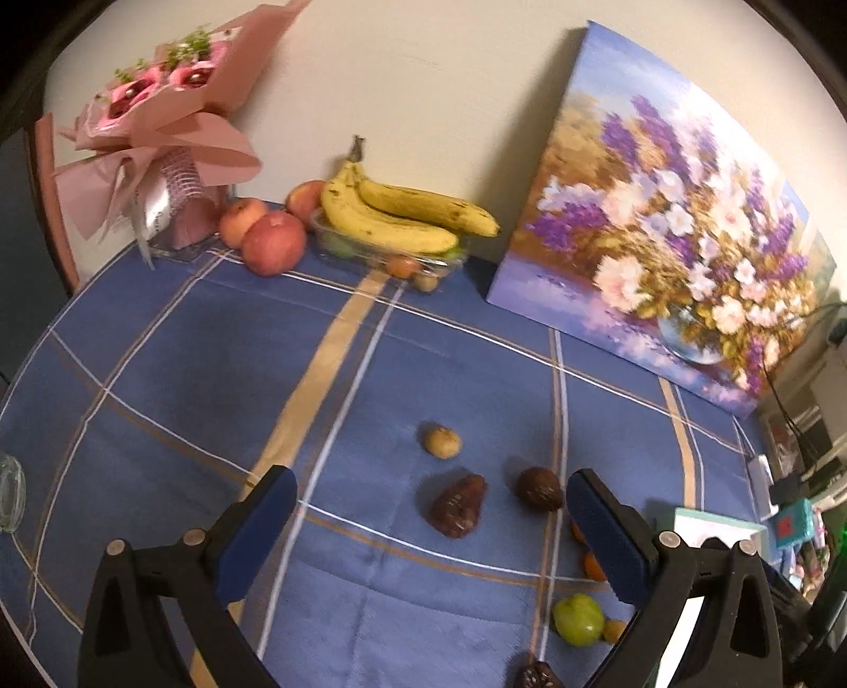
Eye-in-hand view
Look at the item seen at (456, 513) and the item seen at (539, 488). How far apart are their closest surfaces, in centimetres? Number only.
2.9

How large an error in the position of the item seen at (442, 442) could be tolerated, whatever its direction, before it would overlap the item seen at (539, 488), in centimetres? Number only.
5.2

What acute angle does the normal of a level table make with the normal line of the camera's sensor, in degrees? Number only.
43

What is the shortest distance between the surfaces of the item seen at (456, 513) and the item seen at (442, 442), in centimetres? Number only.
2.0

